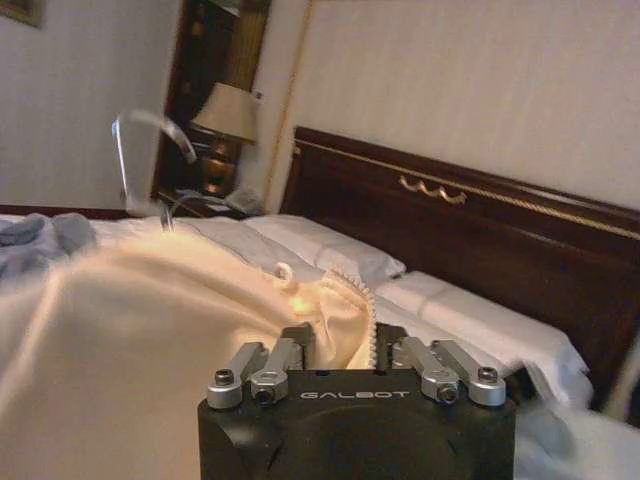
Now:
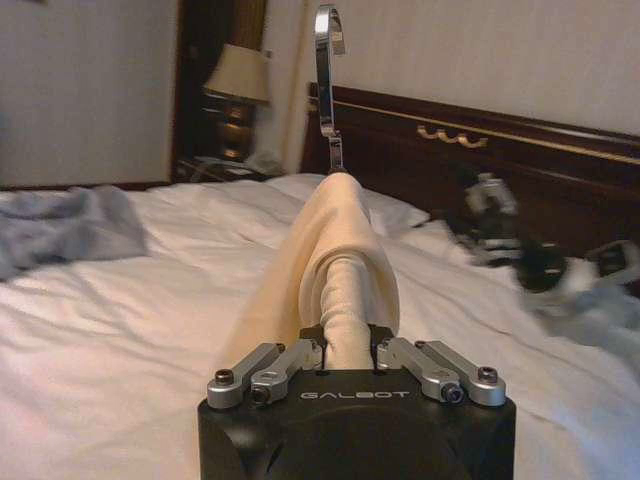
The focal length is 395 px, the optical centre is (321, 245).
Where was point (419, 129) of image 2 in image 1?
[401, 180]
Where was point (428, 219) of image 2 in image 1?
[405, 270]
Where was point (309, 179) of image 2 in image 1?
[288, 221]
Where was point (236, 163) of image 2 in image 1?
[216, 199]
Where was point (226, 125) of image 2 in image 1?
[210, 160]
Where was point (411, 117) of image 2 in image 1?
[393, 167]
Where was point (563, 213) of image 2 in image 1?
[539, 274]
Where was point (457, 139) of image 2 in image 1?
[438, 192]
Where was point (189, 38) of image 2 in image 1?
[183, 74]
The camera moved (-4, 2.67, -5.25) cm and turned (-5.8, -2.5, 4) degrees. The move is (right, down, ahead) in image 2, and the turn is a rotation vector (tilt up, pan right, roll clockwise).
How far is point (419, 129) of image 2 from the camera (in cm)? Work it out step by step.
In image 1: (401, 180)
Lens distortion: small
Without the rotation = (401, 180) rotated by (5.8, 2.5, -4) degrees = (415, 131)
Disparity in x = 415 - 419 = -4 px, too small to triangulate
Depth ≈ 202.5 cm
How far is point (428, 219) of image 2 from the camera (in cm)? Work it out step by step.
In image 1: (405, 270)
Lens distortion: small
Without the rotation = (405, 270) rotated by (5.8, 2.5, -4) degrees = (423, 223)
Disparity in x = 423 - 428 = -5 px, too small to triangulate
Depth ≈ 203.5 cm
